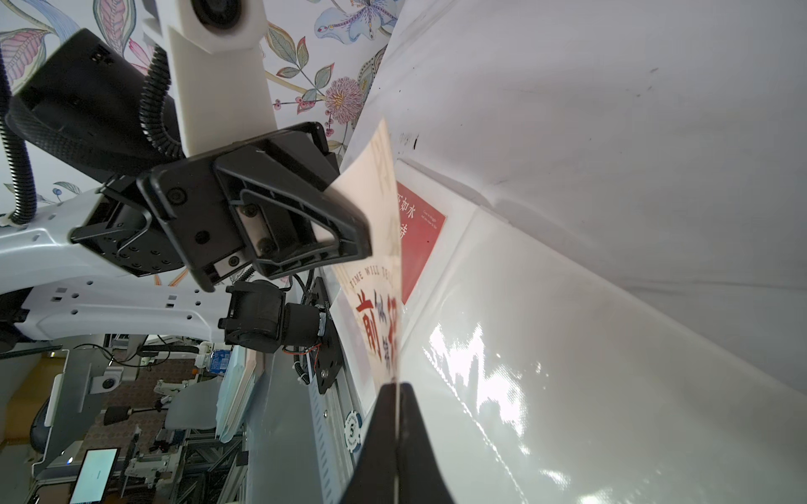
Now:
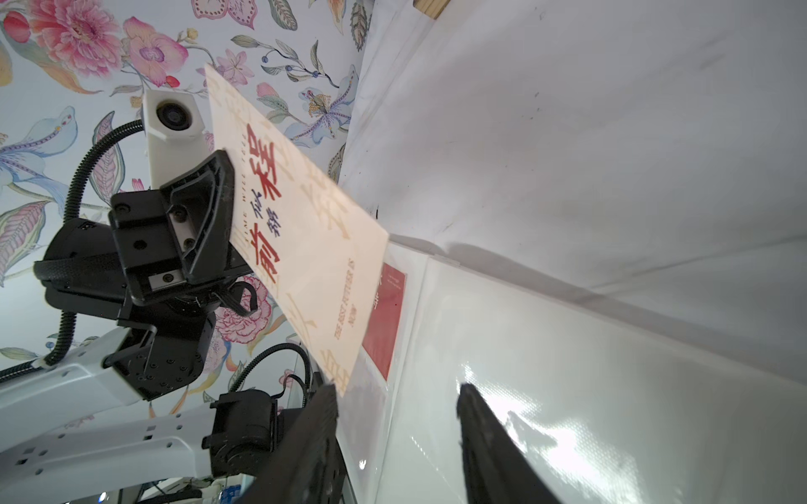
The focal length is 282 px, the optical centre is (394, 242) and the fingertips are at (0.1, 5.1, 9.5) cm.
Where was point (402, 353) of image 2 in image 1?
[428, 286]
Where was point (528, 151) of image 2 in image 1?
[621, 133]
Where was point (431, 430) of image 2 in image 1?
[447, 355]
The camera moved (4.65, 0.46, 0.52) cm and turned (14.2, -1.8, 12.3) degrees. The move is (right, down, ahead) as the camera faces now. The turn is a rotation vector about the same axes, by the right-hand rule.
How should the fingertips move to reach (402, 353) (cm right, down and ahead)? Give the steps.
Same point in image 1: (428, 286)
Lens distortion: small
With the camera's turn undone = (428, 286) rotated by (-14.2, 1.8, -12.3) degrees = (457, 352)
Shift in x = 457 - 402 = 55 px
Pixels from centre = 457 - 394 = 63 px
Depth = (focal length * move right - pixels from centre * move ahead) / shift = (282 * 4.65 - 63 * 0.52) / 55 = (1311.3 - 32.76) / 55 = 1278.54 / 55 = 23.2 cm
Right of the camera ~ 0.6 cm
Down from the camera ~ 8.5 cm
From the fingertips = (right, down, depth) - fingertips = (0.6, 8.5, 23.2) - (0.1, 5.1, 9.5) = (0.5, 3.4, 13.7) cm
Between the fingers? no
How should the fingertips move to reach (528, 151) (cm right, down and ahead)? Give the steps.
Same point in image 1: (621, 133)
Lens distortion: small
With the camera's turn undone = (621, 133) rotated by (-14.2, 1.8, -12.3) degrees = (597, 163)
Shift in x = 597 - 528 = 69 px
Pixels from centre = 597 - 394 = 203 px
Depth = (focal length * move right - pixels from centre * move ahead) / shift = (282 * 4.65 - 203 * 0.52) / 69 = (1311.3 - 105.56) / 69 = 1205.74 / 69 = 17.5 cm
Right of the camera ~ 8.3 cm
Down from the camera ~ -5.2 cm
From the fingertips = (right, down, depth) - fingertips = (8.3, -5.2, 17.5) - (0.1, 5.1, 9.5) = (8.2, -10.3, 8.0) cm
Between the fingers? no
